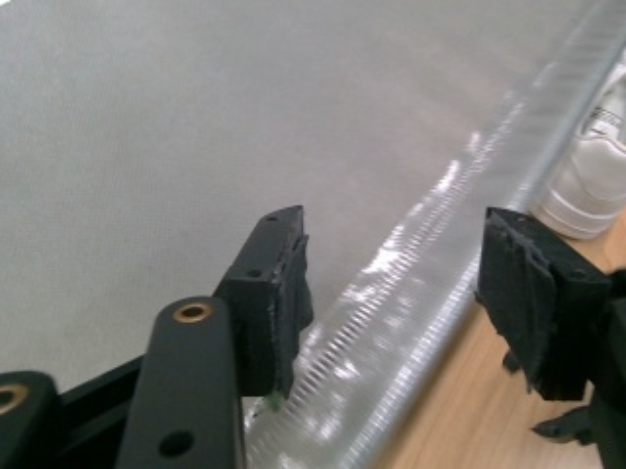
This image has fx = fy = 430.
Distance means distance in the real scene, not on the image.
I'd like to know the distance between the spot at <200, 38> and the spot at <374, 147>. Answer in a sentence.
My estimate is 0.094 m.
What's the camera depth reading for the spot at <613, 104>? Answer in a sentence.
The depth is 0.388 m.
How far into the scene is the spot at <370, 415>, counting from the camera? Tell me briefly.
0.114 m or so.
